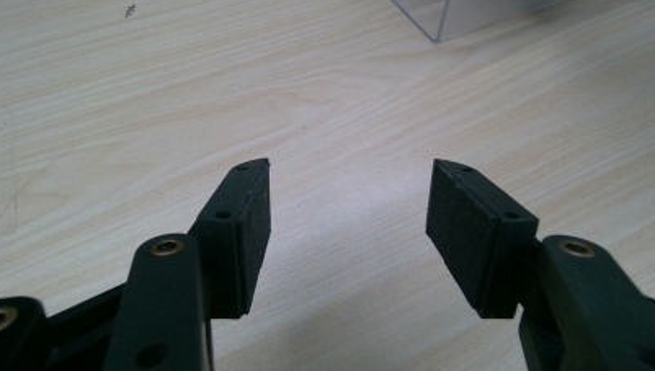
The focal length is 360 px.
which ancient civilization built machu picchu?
the inca

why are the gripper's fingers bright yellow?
they aren't, they're black

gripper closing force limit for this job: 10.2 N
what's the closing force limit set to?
10.2 N

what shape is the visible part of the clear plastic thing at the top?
it has straight edges that meet at a sharp corner, like part of a box.

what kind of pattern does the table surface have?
light wood grain

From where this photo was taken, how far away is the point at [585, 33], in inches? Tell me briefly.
Approximately 8.9 inches.

